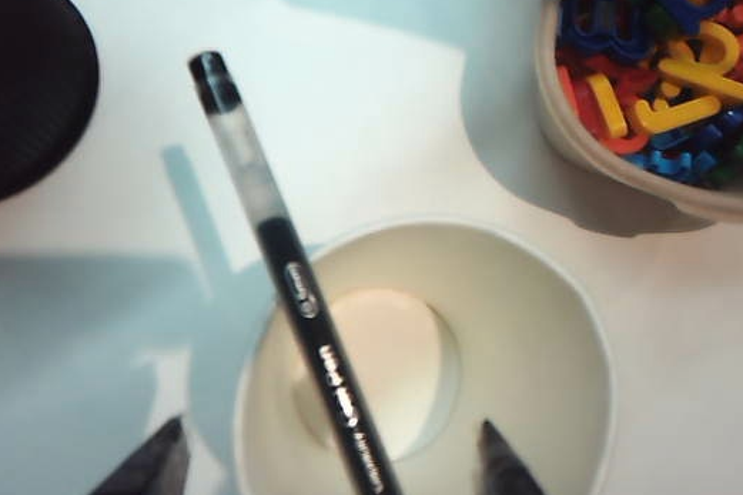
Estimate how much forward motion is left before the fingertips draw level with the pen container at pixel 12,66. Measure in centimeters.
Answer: 9.4 centimeters along the approach axis.
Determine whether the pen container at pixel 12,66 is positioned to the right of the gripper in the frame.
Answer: Nope.
